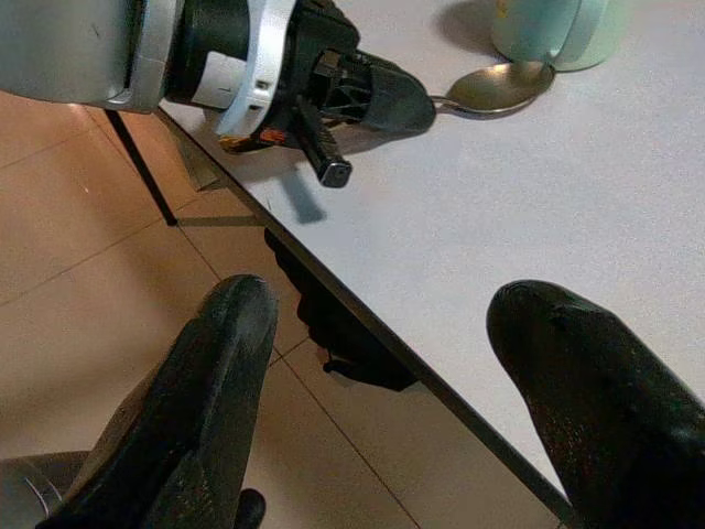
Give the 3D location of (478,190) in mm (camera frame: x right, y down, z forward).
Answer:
(63, -35, 219)

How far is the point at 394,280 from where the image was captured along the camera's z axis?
197 mm

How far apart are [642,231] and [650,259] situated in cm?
1.5

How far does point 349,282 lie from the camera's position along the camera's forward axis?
199 millimetres

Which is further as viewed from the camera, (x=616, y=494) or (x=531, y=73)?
(x=531, y=73)

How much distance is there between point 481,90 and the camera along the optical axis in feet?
0.84

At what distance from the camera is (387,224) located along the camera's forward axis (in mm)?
214

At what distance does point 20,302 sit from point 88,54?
1131 mm

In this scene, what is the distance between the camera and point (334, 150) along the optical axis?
0.589 feet

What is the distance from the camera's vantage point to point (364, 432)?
32.68 inches

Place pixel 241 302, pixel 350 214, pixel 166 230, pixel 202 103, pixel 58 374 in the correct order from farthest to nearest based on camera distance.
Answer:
pixel 166 230, pixel 58 374, pixel 350 214, pixel 202 103, pixel 241 302

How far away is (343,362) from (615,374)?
2.732 feet

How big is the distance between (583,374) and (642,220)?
165 millimetres

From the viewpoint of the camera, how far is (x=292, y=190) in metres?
0.23

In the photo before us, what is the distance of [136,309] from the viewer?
989 millimetres

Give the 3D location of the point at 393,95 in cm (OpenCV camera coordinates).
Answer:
(2.1, -7.9, 21.3)

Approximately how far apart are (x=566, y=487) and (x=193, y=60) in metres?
0.16

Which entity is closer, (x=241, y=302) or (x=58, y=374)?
(x=241, y=302)

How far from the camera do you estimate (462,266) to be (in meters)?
0.20

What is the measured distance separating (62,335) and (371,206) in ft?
3.26

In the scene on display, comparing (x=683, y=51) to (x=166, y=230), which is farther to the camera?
(x=166, y=230)

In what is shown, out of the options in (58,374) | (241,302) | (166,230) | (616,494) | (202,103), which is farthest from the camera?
(166,230)

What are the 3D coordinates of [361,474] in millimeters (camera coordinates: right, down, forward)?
(20, 378, 800)
